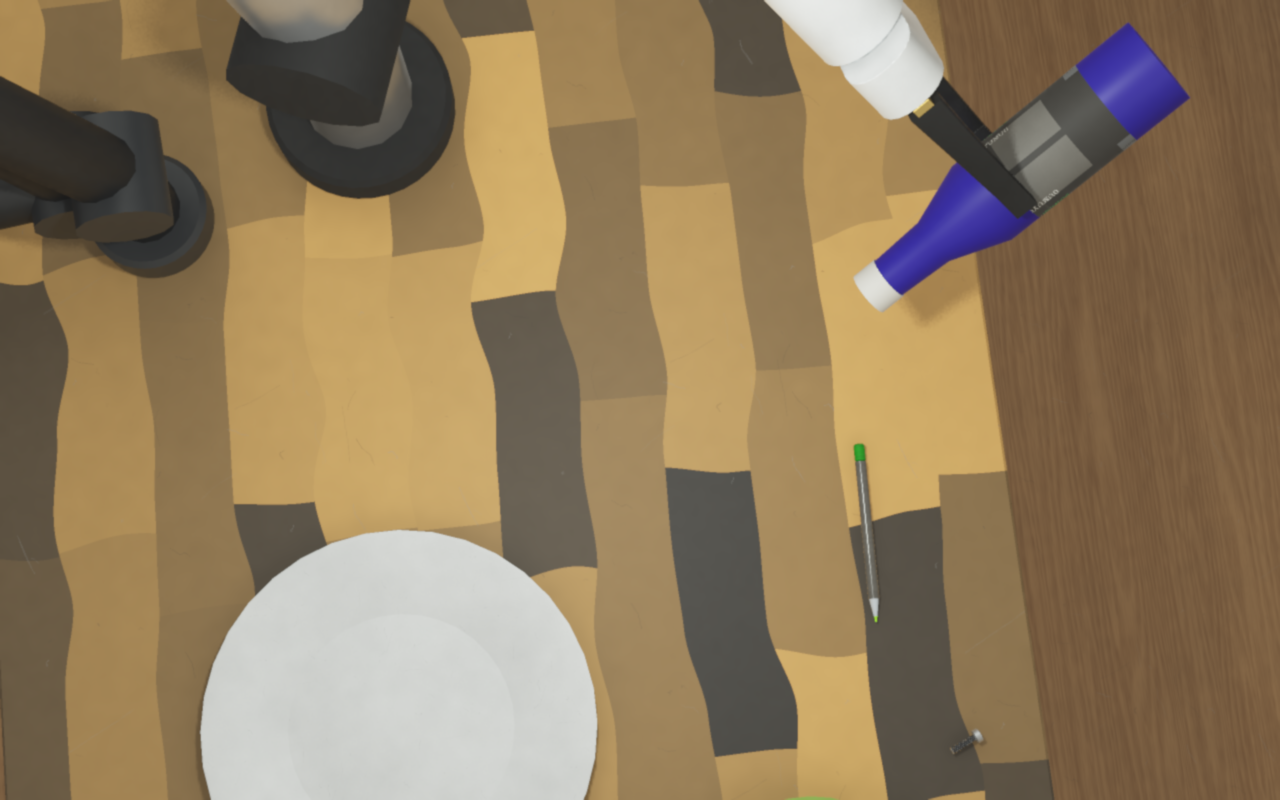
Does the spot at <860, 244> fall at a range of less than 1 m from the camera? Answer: no
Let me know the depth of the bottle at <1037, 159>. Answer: ~1.23 m
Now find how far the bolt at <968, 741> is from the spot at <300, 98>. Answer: ~0.61 m
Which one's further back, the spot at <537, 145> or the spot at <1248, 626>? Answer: the spot at <1248, 626>
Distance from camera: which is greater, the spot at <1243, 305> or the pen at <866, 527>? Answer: the spot at <1243, 305>
